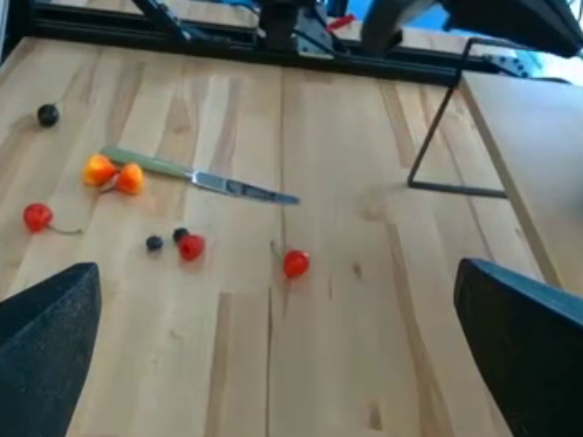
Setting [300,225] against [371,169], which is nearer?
[300,225]

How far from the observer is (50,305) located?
0.268 feet

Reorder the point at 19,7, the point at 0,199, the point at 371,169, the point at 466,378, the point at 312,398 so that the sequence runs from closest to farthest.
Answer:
the point at 312,398 < the point at 466,378 < the point at 0,199 < the point at 371,169 < the point at 19,7

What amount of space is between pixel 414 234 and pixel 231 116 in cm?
26.3

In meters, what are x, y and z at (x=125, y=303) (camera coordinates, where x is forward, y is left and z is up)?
(0.444, 0.140, -0.072)

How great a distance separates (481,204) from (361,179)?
0.133 meters

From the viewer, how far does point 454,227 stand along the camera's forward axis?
1.913 feet

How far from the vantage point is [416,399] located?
43.4 centimetres

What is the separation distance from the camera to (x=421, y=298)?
1.663ft

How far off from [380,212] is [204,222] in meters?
0.187

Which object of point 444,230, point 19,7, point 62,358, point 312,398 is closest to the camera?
point 62,358

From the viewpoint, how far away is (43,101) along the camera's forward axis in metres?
0.621

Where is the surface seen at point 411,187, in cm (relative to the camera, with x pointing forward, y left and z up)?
(61.9, -13.3, 3.5)

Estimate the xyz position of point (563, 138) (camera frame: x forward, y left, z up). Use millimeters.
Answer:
(459, -221, 66)

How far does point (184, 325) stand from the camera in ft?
1.447

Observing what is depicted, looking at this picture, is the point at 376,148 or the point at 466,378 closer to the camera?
the point at 466,378

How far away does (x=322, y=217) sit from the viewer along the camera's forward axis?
0.559 metres

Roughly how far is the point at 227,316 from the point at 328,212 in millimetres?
171

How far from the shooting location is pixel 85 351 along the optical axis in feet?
0.316

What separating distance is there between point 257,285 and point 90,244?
0.158m

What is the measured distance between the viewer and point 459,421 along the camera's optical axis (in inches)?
16.81

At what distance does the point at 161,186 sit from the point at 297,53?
0.323m

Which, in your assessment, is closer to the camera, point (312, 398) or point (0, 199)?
point (312, 398)
